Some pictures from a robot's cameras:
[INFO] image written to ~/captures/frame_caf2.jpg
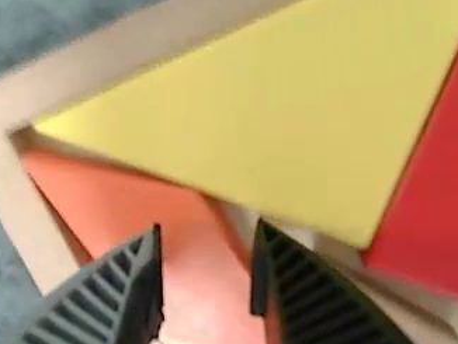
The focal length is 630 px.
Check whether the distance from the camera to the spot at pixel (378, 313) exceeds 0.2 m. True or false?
false
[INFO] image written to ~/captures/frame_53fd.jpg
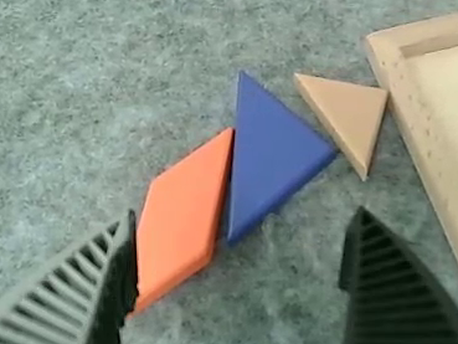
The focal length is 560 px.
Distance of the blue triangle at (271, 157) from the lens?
roughly 0.186 m
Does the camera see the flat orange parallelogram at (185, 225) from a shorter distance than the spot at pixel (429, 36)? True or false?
true
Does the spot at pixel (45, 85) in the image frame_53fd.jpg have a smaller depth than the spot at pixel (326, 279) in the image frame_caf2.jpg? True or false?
false
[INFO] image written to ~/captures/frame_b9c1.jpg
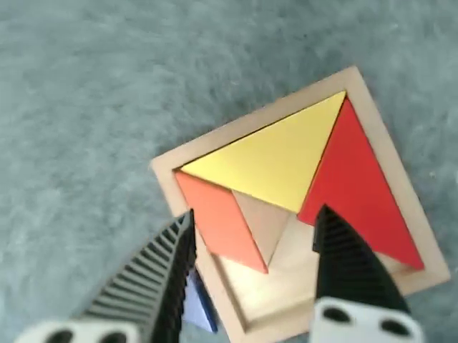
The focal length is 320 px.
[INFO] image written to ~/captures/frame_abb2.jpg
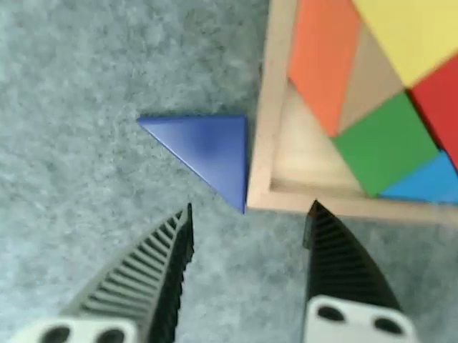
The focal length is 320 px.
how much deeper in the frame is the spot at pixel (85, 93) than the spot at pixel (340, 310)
roughly 0.071 m
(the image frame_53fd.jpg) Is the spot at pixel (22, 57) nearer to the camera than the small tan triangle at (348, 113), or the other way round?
the small tan triangle at (348, 113)
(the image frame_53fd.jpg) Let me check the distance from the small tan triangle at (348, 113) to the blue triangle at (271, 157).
roughly 0.033 m
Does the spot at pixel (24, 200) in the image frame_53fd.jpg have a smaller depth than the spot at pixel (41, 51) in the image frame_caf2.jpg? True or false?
false
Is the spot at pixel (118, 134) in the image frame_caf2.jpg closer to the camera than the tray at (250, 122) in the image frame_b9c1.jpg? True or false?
true
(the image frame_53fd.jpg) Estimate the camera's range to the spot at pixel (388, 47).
roughly 0.209 m
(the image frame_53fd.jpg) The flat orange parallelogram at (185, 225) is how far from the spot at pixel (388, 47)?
roughly 0.102 m
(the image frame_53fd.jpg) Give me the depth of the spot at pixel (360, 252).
roughly 0.114 m
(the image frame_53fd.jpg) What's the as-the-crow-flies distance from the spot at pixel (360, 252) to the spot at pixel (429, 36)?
roughly 0.123 m
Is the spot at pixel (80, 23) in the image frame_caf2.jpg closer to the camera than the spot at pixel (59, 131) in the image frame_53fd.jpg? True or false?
true
